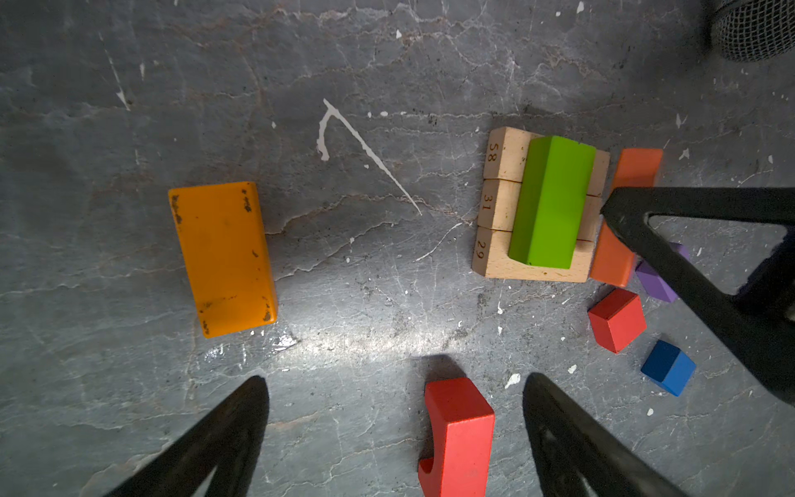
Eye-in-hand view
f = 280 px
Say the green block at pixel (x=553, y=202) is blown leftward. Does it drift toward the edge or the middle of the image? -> the middle
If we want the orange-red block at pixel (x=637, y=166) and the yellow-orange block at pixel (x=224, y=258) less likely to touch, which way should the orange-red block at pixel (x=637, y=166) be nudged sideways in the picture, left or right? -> right
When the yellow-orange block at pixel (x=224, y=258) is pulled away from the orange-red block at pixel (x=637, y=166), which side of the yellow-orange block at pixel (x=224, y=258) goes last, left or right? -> right
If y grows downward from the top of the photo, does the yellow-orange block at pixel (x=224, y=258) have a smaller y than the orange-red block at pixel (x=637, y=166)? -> no
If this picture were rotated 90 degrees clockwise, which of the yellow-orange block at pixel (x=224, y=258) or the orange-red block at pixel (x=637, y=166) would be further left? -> the yellow-orange block
